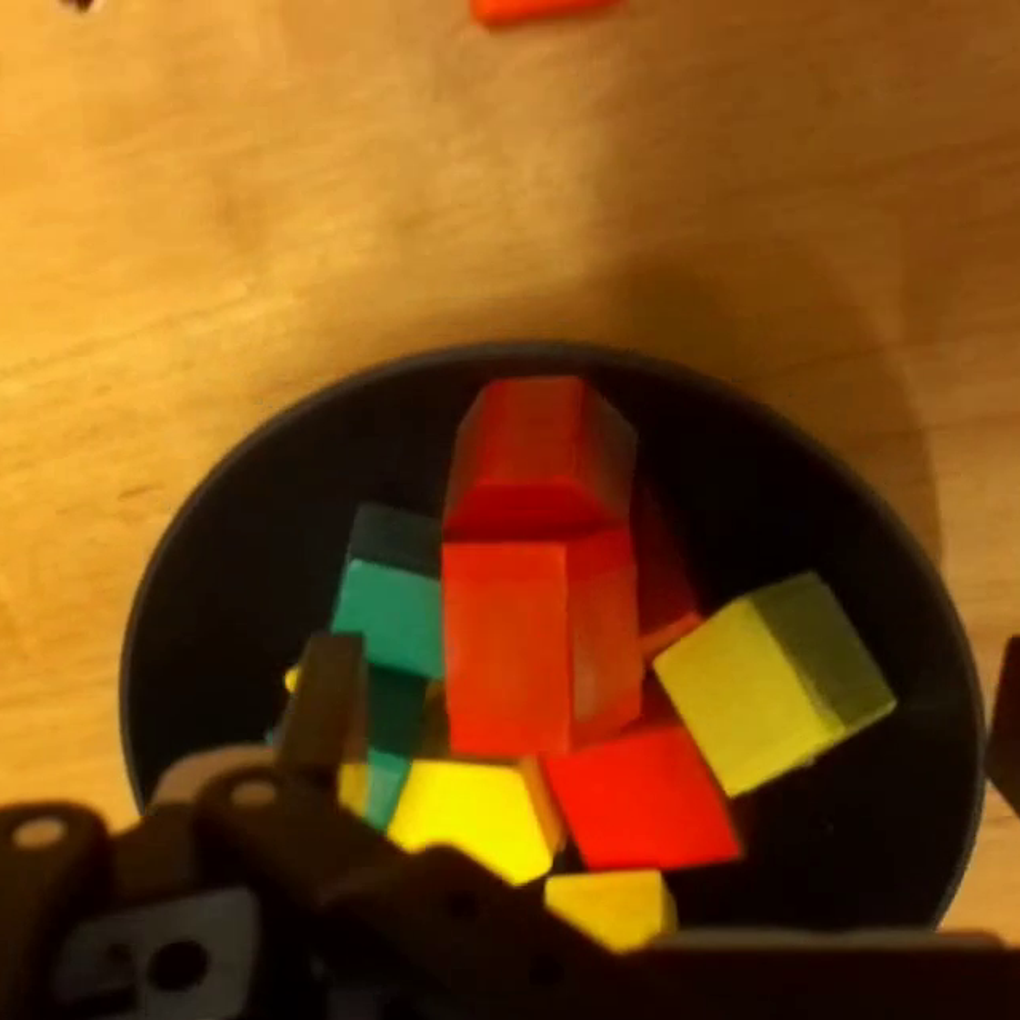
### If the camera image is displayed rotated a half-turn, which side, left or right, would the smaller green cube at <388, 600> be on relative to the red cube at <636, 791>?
Right.

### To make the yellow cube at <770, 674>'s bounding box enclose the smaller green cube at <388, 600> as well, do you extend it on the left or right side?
Left.

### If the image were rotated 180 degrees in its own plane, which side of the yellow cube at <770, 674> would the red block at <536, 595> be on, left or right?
Right.

